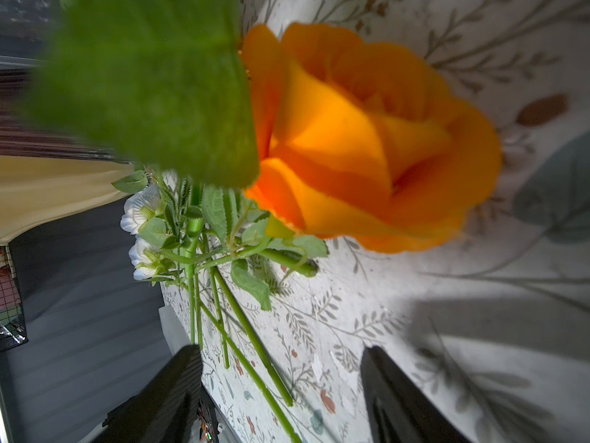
### Describe the move, relative to the hand, that would put the fingertips at the orange rose. Measure in millimetres. Tell me briefly.
12mm to the right, 79mm up and 12mm back in the gripper frame.

### Is the target, the yellow vase, left or right of where the fingers are? Tell me briefly.
Left, that's it.

### Suppose you drive the end effector forward by 120mm. Would you still come up short of the yellow vase? Yes or no?
Yes

